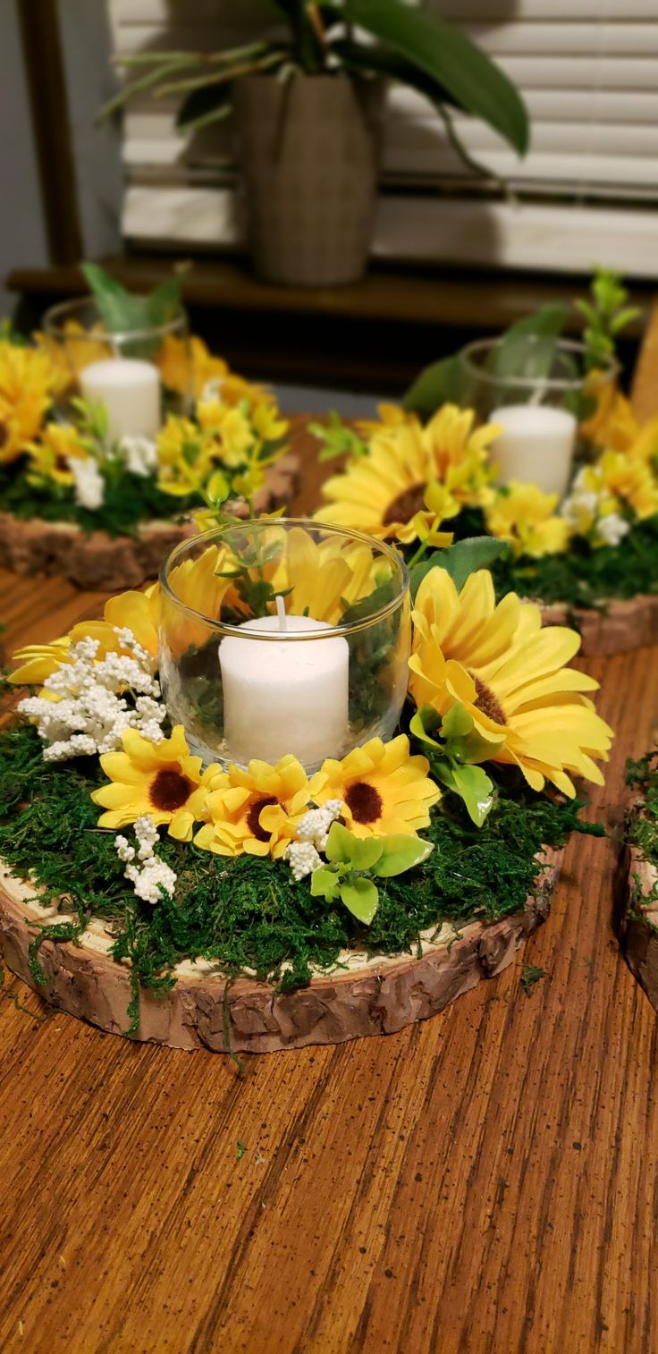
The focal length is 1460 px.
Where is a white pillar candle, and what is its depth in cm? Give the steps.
Location: (284, 692)
Opposite edges: (278, 598), (307, 768)
Size in the image = √((307 − 278)² + (768 − 598)²) = 172 px
Real size ≈ 6.0 cm
Depth = focal length × real size ÷ size in the image = 1460 × 6.0 ÷ 172 = 50.9 cm
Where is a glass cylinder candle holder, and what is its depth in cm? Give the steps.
Location: (284, 640)
Opposite edges: (160, 648), (409, 632)
Size in the image = √((409 − 160)² + (648 − 632)²) = 250 px
Real size ≈ 9.0 cm
Depth = focal length × real size ÷ size in the image = 1460 × 9.0 ÷ 250 = 52.6 cm
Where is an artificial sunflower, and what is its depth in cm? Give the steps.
Location: (507, 680)
Opposite edges: (420, 585), (602, 782)
Size in the image = √((602 − 420)² + (782 − 585)²) = 268 px
Real size ≈ 9.7 cm
Depth = focal length × real size ÷ size in the image = 1460 × 9.7 ÷ 268 = 52.8 cm
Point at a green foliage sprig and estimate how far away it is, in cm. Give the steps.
Location: (363, 868)
Opposite edges: (312, 891), (431, 842)
Size in the image = √((431 − 312)² + (891 − 842)²) = 129 px
Real size ≈ 4.3 cm
Depth = focal length × real size ÷ size in the image = 1460 × 4.3 ÷ 129 = 48.7 cm
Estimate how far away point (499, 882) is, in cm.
50.4
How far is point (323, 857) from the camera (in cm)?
50.4
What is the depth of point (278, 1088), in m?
0.484
